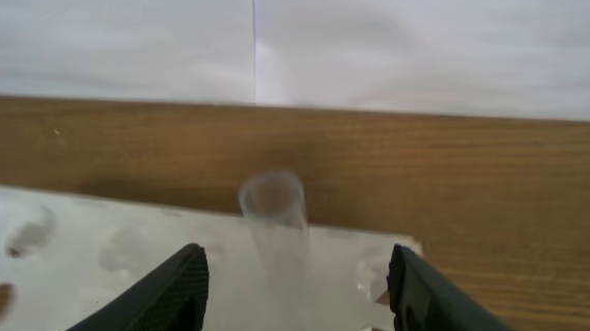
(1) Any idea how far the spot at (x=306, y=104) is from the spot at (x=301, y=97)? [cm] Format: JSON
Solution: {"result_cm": 0.9}
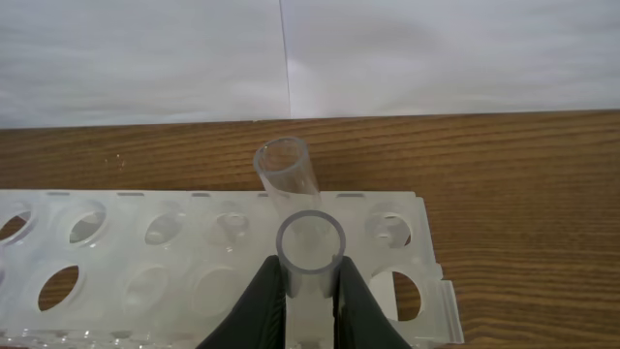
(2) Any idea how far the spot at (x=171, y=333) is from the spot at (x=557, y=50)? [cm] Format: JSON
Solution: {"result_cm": 30.8}
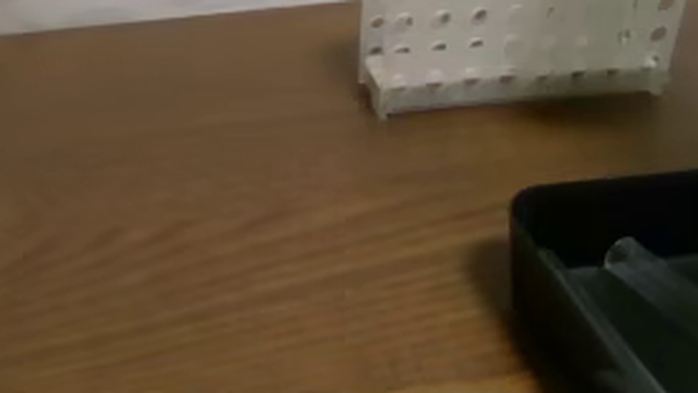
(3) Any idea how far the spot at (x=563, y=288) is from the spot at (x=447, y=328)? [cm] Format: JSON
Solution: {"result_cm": 5.7}
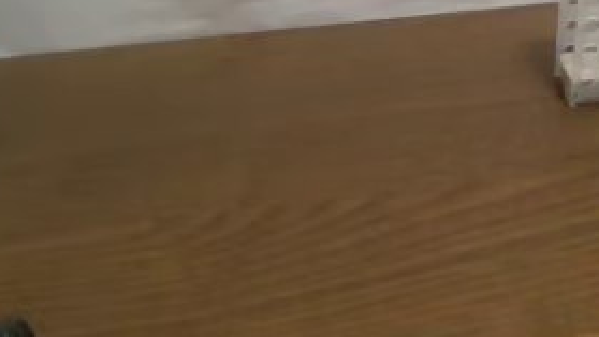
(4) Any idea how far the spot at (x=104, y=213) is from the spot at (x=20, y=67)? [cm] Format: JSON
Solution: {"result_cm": 25.7}
